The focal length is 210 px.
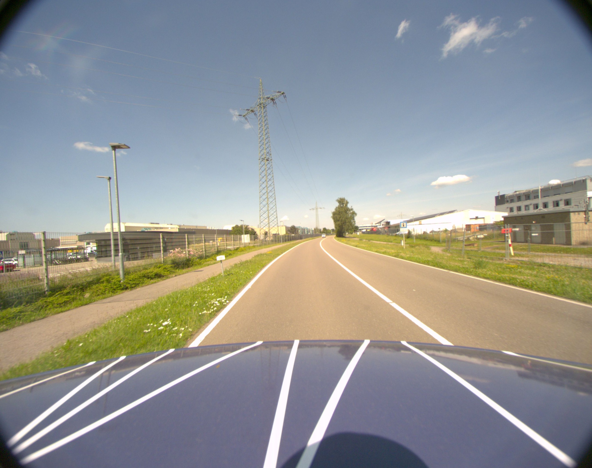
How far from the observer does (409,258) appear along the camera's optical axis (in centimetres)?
1165

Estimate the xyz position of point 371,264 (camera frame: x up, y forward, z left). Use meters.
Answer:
(-1.47, 10.77, -3.88)

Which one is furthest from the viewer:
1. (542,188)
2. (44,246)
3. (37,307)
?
(542,188)

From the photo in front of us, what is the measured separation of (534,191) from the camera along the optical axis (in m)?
66.4

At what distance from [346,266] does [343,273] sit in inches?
82.7

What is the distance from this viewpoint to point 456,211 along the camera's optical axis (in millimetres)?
65916

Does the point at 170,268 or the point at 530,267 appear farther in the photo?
the point at 170,268

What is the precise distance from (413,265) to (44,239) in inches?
535

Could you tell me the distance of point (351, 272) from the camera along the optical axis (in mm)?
8873

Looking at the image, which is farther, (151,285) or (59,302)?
(151,285)

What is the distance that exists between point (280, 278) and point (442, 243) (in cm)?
3380

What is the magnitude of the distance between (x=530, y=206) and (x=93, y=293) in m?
103

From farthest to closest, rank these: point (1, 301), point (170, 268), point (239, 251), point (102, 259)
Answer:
point (239, 251) > point (170, 268) > point (102, 259) > point (1, 301)

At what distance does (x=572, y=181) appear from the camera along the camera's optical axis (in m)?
55.5

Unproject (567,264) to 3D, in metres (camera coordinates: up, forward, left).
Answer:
(-1.44, 10.77, -13.98)

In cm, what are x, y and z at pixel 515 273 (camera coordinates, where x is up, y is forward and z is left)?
(-135, 757, -794)

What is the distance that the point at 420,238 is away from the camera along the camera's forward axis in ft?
135

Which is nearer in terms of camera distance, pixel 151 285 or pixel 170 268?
pixel 151 285

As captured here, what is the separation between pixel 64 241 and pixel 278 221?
53.5 m

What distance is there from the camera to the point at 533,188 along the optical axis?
6713 cm

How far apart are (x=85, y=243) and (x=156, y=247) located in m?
3.54

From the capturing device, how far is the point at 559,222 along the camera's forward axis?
19.8 metres

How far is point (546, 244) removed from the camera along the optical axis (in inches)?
831
